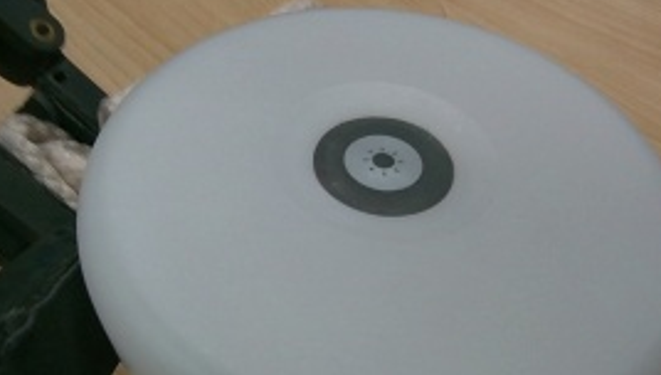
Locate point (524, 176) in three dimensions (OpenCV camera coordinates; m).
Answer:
(0.025, -0.001, 0.071)

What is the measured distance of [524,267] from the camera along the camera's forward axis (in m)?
0.062

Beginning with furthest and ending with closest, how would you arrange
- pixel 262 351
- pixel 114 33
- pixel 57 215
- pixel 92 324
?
pixel 114 33
pixel 57 215
pixel 92 324
pixel 262 351

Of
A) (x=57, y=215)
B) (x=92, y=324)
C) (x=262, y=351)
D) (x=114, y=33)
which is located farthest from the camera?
(x=114, y=33)

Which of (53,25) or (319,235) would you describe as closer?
(319,235)

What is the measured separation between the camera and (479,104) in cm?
8.0

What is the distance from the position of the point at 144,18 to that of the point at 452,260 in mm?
305

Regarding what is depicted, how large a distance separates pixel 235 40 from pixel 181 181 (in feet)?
0.099

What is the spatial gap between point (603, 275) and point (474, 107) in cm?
3.0

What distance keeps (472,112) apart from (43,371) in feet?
0.217

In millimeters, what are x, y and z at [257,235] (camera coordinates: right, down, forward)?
(-8, 6, 61)

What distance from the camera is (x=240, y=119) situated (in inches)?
2.93

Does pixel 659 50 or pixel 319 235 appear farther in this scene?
pixel 659 50

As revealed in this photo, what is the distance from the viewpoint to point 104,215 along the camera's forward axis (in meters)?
0.062

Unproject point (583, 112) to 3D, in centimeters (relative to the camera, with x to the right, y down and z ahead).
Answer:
(3.7, -1.1, 8.0)

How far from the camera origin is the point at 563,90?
3.28 inches

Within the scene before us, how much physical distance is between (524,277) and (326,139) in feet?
0.100

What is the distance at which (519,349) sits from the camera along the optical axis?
0.180ft

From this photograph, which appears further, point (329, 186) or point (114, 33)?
point (114, 33)

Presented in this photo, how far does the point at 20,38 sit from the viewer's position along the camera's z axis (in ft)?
0.371

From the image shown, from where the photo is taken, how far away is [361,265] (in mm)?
60

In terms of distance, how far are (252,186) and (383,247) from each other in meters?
0.018

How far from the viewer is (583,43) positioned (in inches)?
12.86
